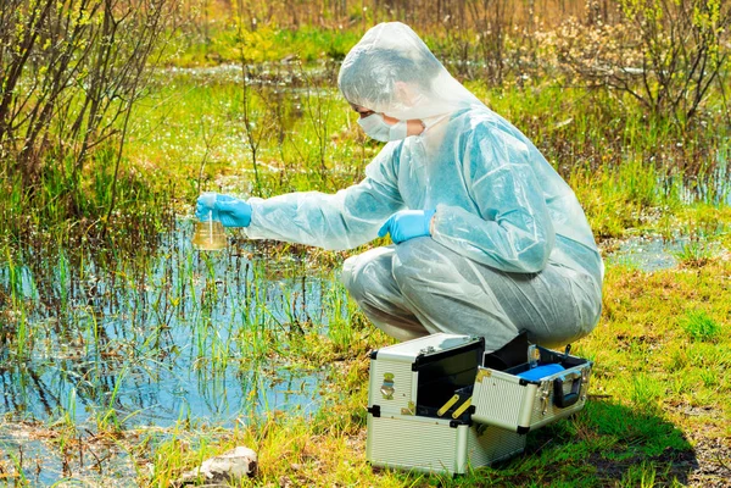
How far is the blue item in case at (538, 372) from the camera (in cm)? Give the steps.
Endpoints: (516, 375), (565, 368)
Physical size ≈ 14.7 cm
Apparent size = √((565 − 516)² + (375 − 368)²) = 49 px
Focal length ≈ 2140 px
Depth = focal length × physical size / apparent size = 2140 × 14.7 / 49 = 642.0 cm
